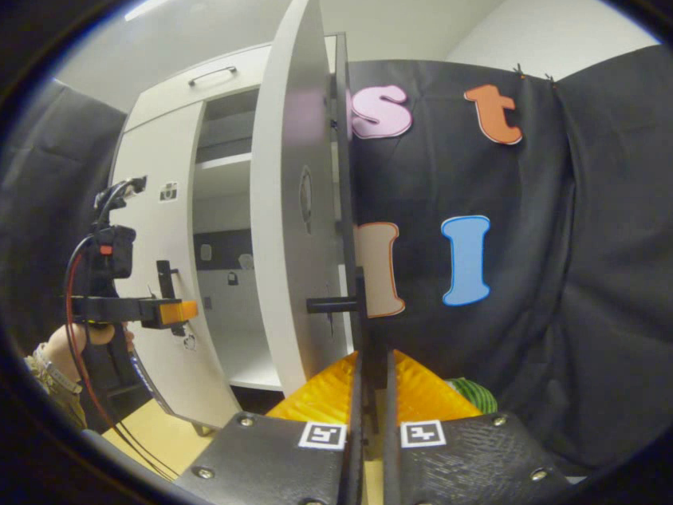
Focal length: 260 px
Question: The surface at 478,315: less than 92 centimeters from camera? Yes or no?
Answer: yes

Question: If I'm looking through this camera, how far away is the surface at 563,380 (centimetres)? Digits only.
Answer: 60.9

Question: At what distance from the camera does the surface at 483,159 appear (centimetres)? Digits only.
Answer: 63.4

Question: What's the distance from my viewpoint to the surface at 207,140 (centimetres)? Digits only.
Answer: 59.0

